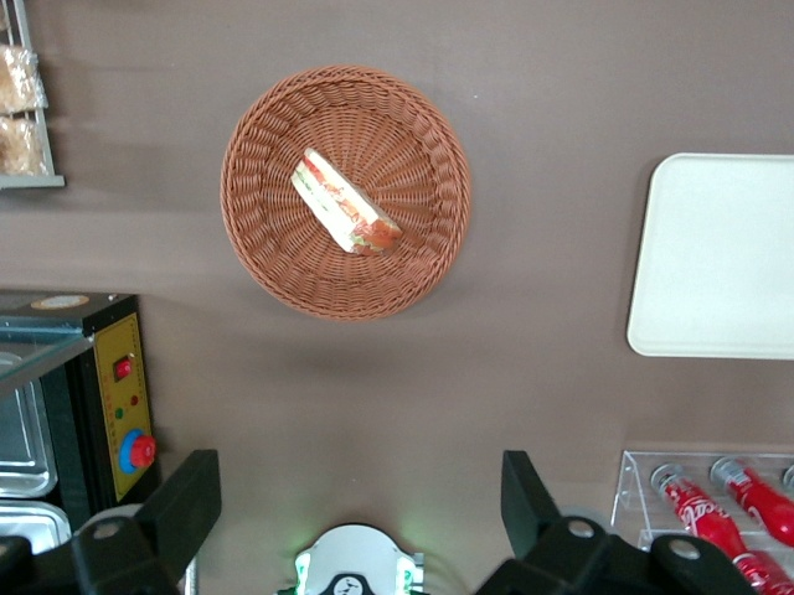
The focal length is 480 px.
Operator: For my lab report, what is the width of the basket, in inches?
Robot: 11.4 inches
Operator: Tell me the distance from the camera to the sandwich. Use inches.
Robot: 20.2 inches
